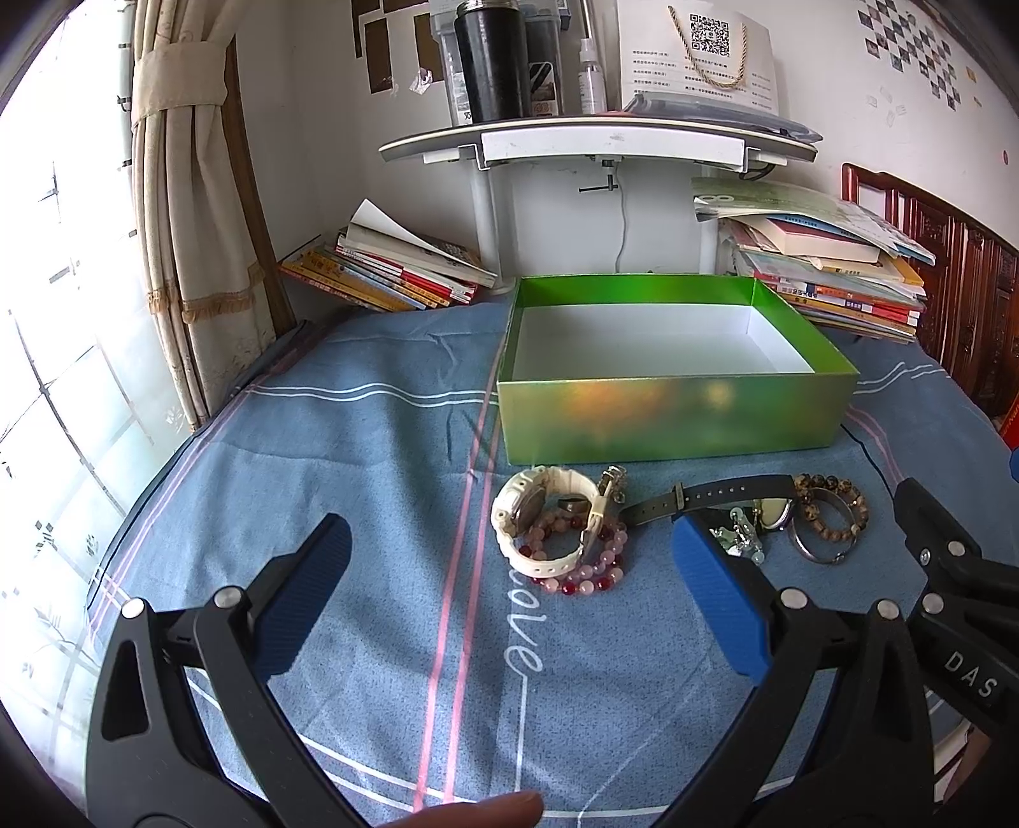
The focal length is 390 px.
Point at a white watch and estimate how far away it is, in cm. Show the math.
Pixel: (518, 504)
Endpoints: (501, 491), (598, 533)
Span in pixels = √((598 - 501)² + (533 - 491)²) = 106 px
Physical span ≈ 5.9 cm
Distance from the camera = focal length × physical span / span in pixels = 390 × 5.9 / 106 = 21.7 cm
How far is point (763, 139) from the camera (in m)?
0.251
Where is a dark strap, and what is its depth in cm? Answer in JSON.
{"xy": [762, 487], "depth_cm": 19.3}
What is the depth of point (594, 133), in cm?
27.6
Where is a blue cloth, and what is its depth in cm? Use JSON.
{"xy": [599, 702], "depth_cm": 14.4}
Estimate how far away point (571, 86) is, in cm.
36.0
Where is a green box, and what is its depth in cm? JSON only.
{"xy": [702, 392], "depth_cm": 22.9}
